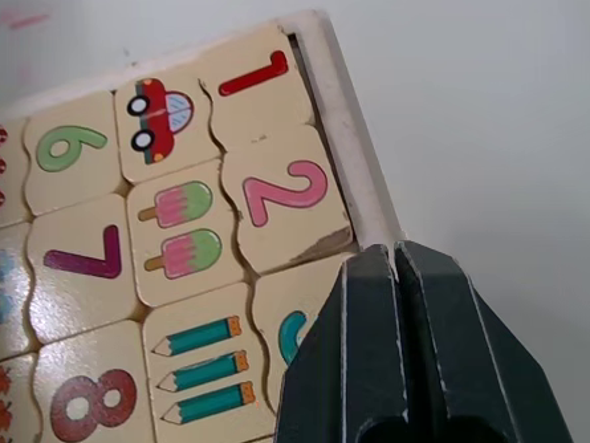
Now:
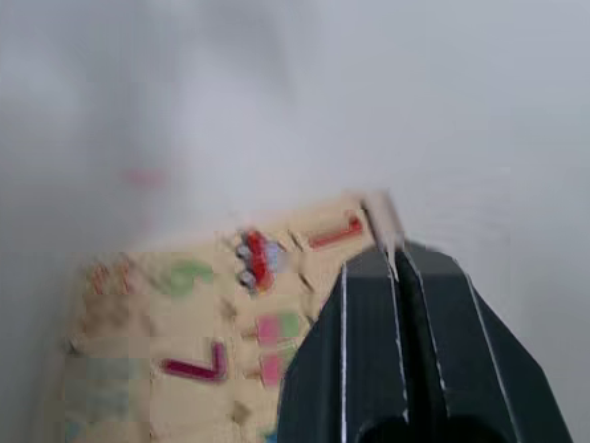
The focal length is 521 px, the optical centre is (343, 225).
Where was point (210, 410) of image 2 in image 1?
[103, 310]
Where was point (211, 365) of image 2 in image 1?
[103, 255]
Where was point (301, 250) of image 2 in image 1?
[211, 99]
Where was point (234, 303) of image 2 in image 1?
[128, 175]
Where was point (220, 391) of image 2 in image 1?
[116, 287]
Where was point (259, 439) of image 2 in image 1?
[165, 343]
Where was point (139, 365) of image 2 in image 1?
[19, 259]
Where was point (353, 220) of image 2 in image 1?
[276, 56]
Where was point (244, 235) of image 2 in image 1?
[139, 85]
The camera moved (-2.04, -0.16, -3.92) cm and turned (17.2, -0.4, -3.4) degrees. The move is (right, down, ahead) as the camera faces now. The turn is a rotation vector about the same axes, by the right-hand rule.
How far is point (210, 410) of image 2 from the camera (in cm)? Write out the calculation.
Match in image 1: (103, 310)
Lens distortion: small
With the camera's turn undone = (103, 310) rotated by (-17.2, 0.4, 3.4) degrees = (74, 467)
Disparity in x = 74 - 210 = -136 px
Pixels from centre = 74 - 343 = -269 px
Depth = (focal length * move right - pixels from centre * move ahead) / disparity = (521 * (-2.04) - (-269) * (-3.92)) / (-136) = (-1062.84 - 1054.48) / (-136) = -2117.32 / (-136) = 15.6 cm
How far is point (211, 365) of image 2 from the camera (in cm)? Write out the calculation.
Match in image 1: (103, 255)
Lens distortion: small
With the camera's turn undone = (103, 255) rotated by (-17.2, 0.4, 3.4) degrees = (87, 404)
Disparity in x = 87 - 211 = -124 px
Pixels from centre = 87 - 343 = -256 px
Depth = (focal length * move right - pixels from centre * move ahead) / disparity = (521 * (-2.04) - (-256) * (-3.92)) / (-124) = (-1062.84 - 1003.52) / (-124) = -2066.36 / (-124) = 16.7 cm
